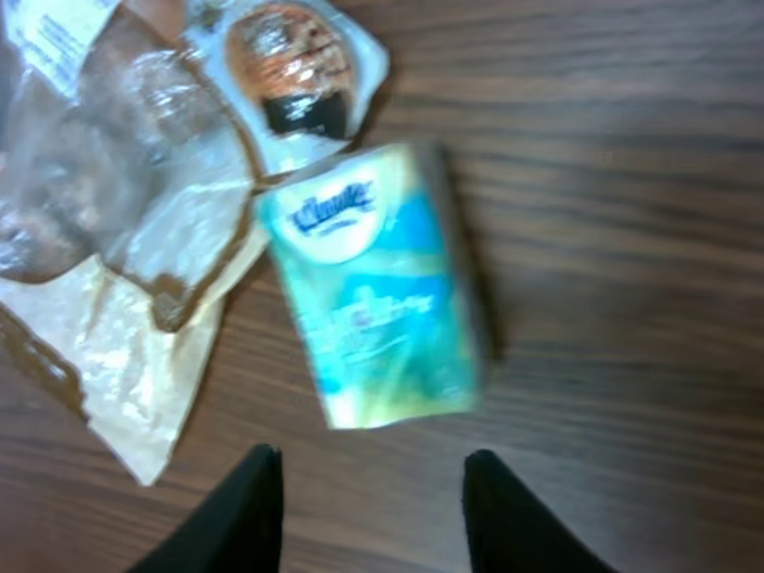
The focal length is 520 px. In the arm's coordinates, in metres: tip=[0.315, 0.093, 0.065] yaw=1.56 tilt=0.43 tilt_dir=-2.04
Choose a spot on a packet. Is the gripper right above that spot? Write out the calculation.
Packet: at (357, 222)
Where the gripper would land: (454, 378)
Gap right in the picture ≈ -0.027 m
Gap up in the picture ≈ 0.040 m
Picture right, in the arm's axes = (cos(yaw), sin(yaw)) = (cos(1.56), sin(1.56)) = (0.011, 1.000)
Picture up, in the arm's axes = (-sin(yaw), cos(yaw)) = (-1.000, 0.011)
Move = gap right · picture right + gap up · picture up = -0.027 · (0.011, 1.000) + 0.040 · (-1.000, 0.011) = (-0.040, -0.027) m
New position = tip + move = (0.315, 0.093) + (-0.040, -0.027) = (0.275, 0.066) m
Distance to move = √((-0.040)² + (-0.027)²) = 0.048 m
Lined up (within 0.02 m)? 0.048 ≥ 0.02, so no
